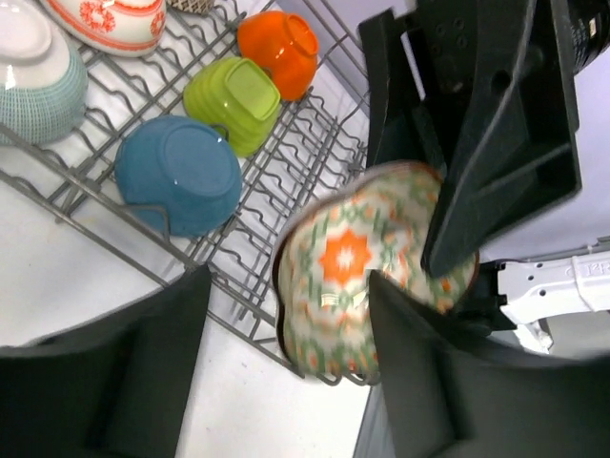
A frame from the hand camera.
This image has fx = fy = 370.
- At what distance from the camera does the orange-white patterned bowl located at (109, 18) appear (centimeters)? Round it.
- about 31 centimeters
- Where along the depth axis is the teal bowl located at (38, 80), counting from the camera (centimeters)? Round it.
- about 25 centimeters
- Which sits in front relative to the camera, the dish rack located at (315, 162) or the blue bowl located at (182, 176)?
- the blue bowl
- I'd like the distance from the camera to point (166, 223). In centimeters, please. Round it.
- about 31 centimeters
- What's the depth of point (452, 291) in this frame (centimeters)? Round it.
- about 16 centimeters
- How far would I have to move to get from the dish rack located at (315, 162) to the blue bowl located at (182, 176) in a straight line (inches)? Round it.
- about 9 inches
